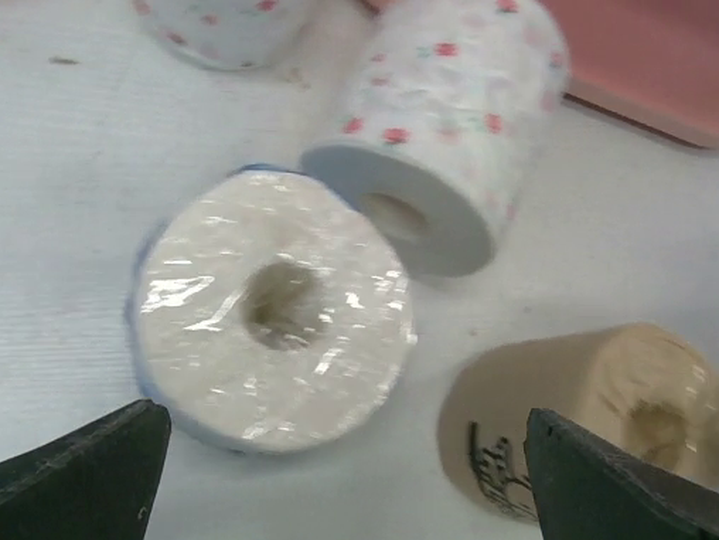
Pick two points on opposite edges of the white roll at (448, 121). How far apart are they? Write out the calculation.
Real size ≈ 9.4 cm
Edge pixels: (358, 70), (530, 167)
Apparent size = √((530 − 358)² + (167 − 70)²) = 197 px
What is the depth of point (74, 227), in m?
0.311
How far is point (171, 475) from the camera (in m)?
0.312
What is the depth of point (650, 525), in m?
0.084
